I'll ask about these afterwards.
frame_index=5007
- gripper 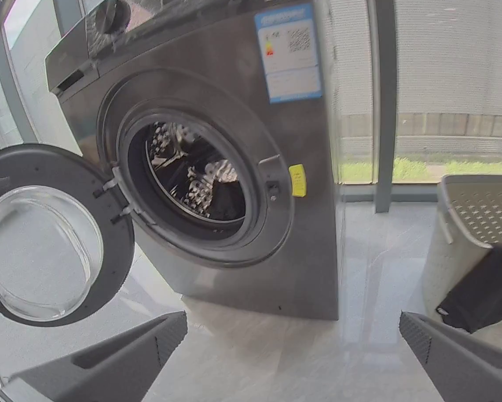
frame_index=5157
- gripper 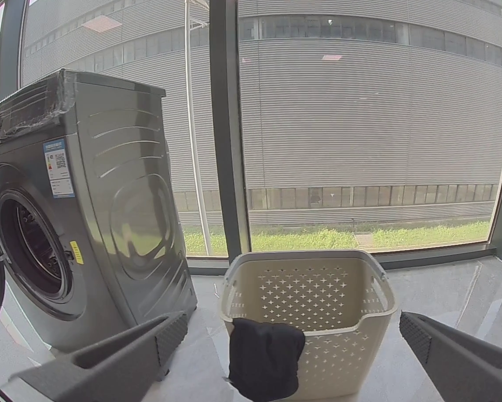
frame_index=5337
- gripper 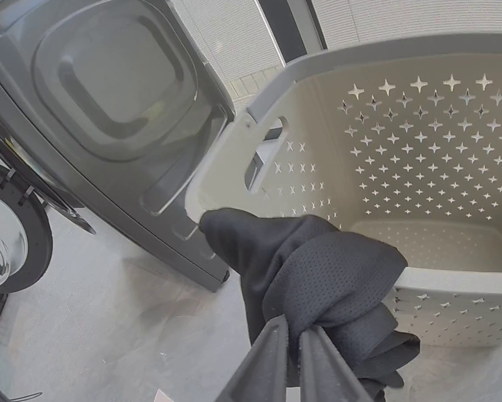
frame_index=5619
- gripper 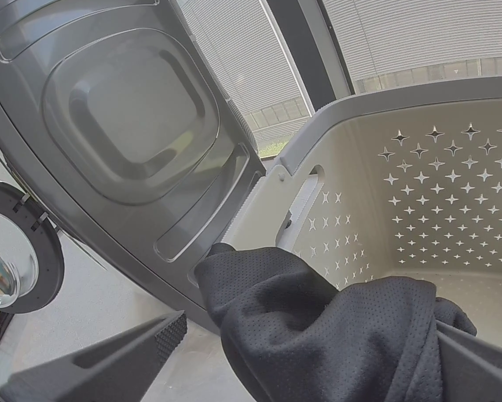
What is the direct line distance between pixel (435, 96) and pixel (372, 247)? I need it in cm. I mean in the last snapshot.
24.6cm

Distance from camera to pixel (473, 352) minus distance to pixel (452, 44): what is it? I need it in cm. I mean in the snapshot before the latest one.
5.2cm

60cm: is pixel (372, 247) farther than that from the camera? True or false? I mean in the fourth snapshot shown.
false

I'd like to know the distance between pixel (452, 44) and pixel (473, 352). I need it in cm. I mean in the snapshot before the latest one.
43.2cm

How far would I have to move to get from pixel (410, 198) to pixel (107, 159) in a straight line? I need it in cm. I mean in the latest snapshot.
42.1cm

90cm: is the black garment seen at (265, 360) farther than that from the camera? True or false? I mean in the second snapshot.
false

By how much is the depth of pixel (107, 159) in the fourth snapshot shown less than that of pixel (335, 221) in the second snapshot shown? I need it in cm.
69.9cm

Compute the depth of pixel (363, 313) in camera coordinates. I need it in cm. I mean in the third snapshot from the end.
56.3cm

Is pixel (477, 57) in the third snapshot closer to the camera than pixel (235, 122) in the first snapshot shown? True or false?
true

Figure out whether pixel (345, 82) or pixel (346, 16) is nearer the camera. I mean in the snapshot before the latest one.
pixel (345, 82)

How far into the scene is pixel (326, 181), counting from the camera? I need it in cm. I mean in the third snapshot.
35.0cm

